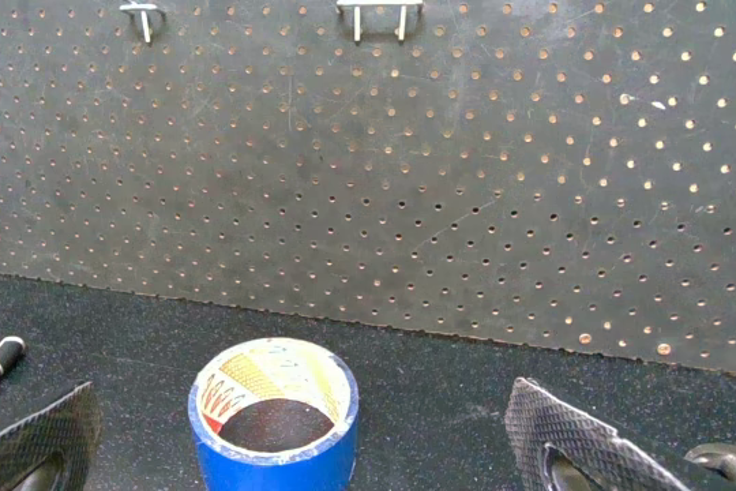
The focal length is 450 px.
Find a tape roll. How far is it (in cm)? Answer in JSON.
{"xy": [274, 368], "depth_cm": 27.7}
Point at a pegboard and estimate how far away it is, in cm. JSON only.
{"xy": [465, 182], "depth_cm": 31.3}
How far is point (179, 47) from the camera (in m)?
0.33
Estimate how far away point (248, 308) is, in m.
0.39
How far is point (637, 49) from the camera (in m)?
0.27
